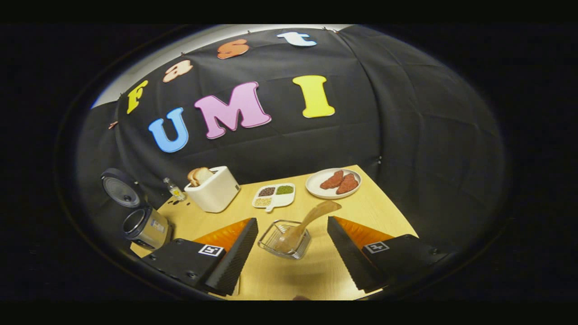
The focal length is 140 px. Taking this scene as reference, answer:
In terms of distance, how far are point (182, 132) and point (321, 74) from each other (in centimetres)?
83.2

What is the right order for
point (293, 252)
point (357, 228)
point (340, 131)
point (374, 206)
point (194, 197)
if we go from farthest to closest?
point (340, 131) > point (194, 197) > point (374, 206) > point (293, 252) > point (357, 228)

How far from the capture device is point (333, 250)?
24.2cm

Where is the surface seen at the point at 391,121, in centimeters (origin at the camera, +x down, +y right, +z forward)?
(-30.7, 53.5, 49.4)

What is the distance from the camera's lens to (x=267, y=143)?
64.0 cm

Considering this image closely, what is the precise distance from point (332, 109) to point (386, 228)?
0.584m

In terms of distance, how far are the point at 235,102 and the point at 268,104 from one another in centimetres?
16.0

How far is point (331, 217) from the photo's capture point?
0.138m

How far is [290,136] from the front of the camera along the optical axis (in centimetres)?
62.2

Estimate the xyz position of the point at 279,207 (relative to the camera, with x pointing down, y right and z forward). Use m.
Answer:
(0.130, -0.032, 0.442)

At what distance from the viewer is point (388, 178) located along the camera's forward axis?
26.08 inches

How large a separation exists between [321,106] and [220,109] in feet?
1.578

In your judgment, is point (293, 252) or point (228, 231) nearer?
point (228, 231)

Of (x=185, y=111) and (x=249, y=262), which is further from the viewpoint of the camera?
(x=185, y=111)

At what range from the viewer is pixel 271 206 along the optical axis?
44.7 cm

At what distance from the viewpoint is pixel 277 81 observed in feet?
1.516

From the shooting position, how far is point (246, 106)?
20.96 inches
